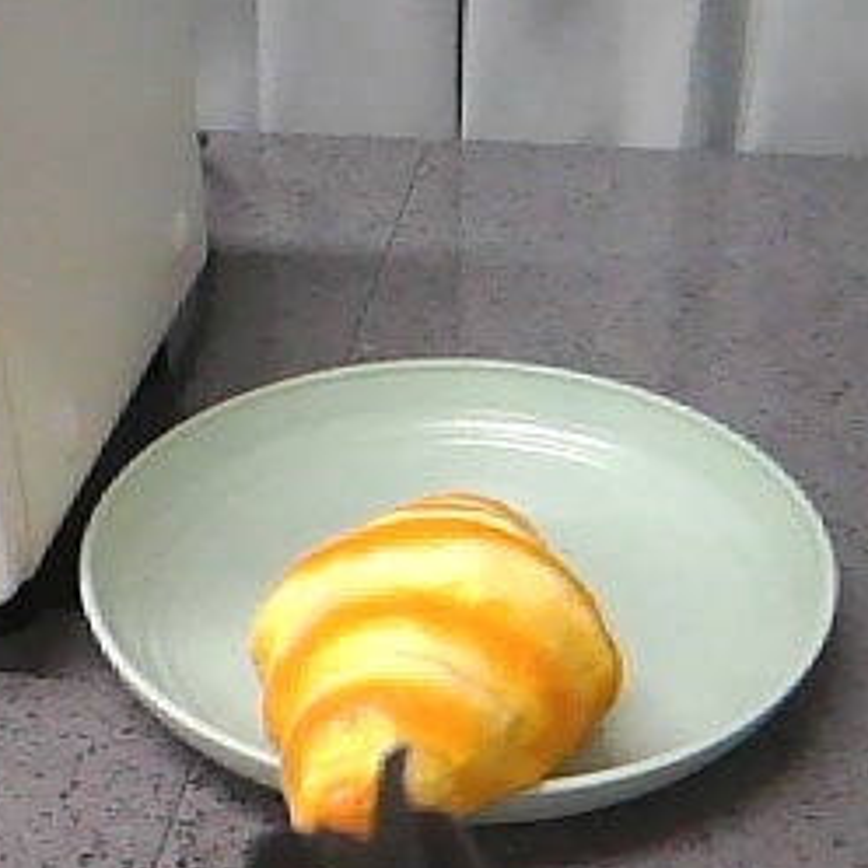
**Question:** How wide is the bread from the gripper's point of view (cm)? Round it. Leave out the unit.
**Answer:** 8

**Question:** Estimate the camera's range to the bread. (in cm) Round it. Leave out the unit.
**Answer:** 36

